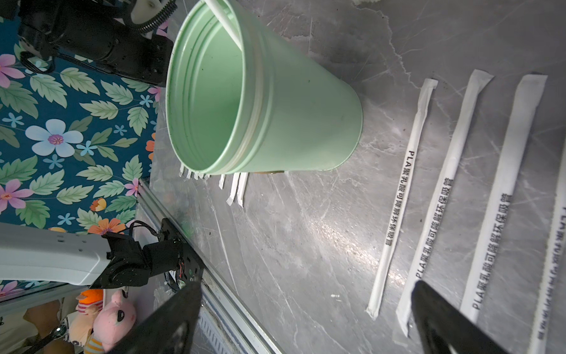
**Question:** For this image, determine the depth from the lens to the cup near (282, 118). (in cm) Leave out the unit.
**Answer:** 13.8

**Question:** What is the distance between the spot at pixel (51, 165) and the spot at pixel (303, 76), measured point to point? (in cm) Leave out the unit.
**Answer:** 73.9

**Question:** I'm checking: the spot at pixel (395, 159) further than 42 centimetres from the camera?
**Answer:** no

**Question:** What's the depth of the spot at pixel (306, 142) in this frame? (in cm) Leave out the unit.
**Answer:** 16.9

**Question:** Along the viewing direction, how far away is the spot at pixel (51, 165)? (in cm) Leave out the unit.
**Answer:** 58.7

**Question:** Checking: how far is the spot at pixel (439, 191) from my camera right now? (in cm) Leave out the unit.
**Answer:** 17.7

